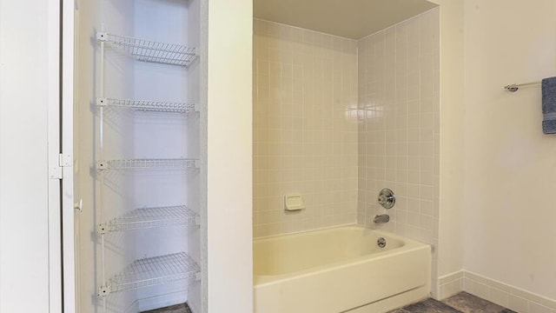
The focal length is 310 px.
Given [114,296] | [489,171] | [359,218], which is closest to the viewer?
[114,296]

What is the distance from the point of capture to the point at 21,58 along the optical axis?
0.95m

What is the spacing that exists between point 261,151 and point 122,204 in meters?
1.12

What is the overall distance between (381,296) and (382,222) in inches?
28.8

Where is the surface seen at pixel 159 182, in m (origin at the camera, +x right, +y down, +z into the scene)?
(-0.73, 0.16, 1.87)

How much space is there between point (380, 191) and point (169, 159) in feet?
5.83

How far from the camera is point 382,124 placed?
2664 mm

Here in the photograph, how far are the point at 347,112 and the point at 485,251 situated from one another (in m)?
1.54

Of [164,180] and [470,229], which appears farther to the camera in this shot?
[470,229]

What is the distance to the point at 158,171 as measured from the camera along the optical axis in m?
1.87

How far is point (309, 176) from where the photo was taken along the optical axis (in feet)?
8.86

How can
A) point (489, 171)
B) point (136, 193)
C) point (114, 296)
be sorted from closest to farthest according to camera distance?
point (114, 296)
point (136, 193)
point (489, 171)

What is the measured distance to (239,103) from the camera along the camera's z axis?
1550mm

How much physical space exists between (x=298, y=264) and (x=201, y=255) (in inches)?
47.7

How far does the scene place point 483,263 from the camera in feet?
7.34

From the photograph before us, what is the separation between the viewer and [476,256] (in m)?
2.28

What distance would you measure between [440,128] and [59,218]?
228 cm

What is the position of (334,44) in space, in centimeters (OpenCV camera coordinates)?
(51, -102, 279)

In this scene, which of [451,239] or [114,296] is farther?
[451,239]

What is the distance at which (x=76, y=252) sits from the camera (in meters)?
1.06

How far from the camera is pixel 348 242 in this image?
110 inches

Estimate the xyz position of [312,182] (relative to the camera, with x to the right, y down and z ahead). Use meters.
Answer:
(0.30, 0.23, 2.71)
